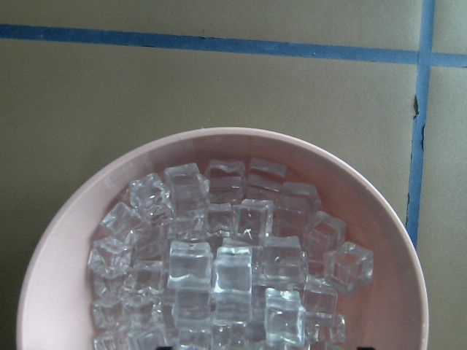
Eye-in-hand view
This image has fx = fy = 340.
What's the grasp width for the ice at (347, 264)? The ice at (347, 264): about 1.2 inches.
For this image, determine the depth of the large round pink bowl at (387, 315). The large round pink bowl at (387, 315) sits about 7.7 inches away.
